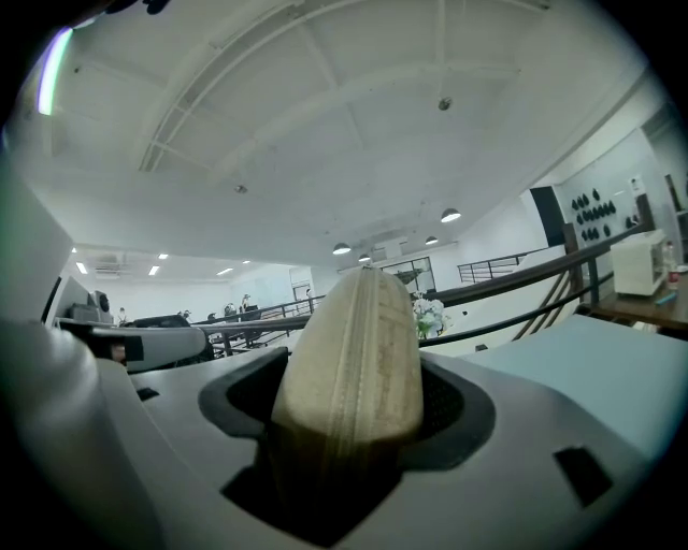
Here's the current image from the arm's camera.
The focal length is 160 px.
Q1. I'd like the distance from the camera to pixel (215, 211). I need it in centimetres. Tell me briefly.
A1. Looking through the camera, pixel (215, 211) is about 252.6cm away.

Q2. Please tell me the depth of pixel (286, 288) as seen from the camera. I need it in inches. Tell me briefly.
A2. Relative to the camera, pixel (286, 288) sits at a depth of 236.2in.

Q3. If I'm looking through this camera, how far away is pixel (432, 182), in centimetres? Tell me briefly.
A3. From the lens, pixel (432, 182) is about 353.3cm away.

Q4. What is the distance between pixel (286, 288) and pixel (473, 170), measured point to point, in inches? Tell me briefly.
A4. The actual distance between pixel (286, 288) and pixel (473, 170) is close to 269.9in.

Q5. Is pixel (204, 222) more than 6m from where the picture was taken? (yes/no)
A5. no

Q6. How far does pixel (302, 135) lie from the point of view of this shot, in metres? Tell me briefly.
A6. In camera coordinates, pixel (302, 135) has a depth of 2.047m.

